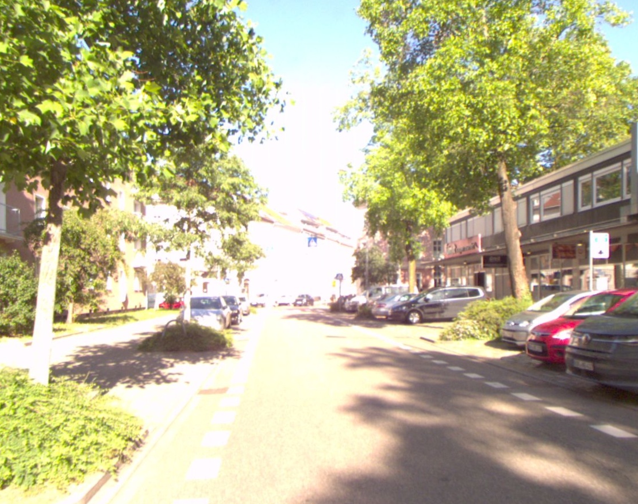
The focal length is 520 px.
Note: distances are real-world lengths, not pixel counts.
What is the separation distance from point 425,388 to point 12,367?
912 cm

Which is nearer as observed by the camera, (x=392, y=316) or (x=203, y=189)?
(x=203, y=189)

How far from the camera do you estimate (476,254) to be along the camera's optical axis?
31.5 meters

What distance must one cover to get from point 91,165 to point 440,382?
23.4ft

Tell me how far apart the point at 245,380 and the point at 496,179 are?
38.3ft

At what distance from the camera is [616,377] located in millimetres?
7111

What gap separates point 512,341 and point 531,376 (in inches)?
116

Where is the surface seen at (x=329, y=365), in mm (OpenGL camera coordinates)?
(203, -2601, -11740)

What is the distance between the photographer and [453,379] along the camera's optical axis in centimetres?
1012

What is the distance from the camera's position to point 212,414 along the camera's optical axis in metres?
7.24

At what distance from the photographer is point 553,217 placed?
27.7 meters

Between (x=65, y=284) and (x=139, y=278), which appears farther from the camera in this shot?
(x=139, y=278)

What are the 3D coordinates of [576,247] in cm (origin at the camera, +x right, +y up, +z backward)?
(1128, 7, -2392)

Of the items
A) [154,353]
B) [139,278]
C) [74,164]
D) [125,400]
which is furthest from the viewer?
[139,278]

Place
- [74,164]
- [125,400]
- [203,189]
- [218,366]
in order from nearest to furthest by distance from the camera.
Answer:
[74,164], [125,400], [218,366], [203,189]

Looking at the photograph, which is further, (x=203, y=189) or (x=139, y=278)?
(x=139, y=278)

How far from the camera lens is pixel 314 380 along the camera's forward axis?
32.5 feet

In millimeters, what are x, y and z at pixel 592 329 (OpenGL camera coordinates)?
(4171, -1216, -8203)

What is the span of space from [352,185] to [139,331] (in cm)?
1685

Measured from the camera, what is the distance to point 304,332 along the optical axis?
20.8m

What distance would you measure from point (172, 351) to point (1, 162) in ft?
30.2

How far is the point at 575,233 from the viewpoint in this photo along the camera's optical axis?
83.5 feet

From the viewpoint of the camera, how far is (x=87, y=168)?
20.8ft
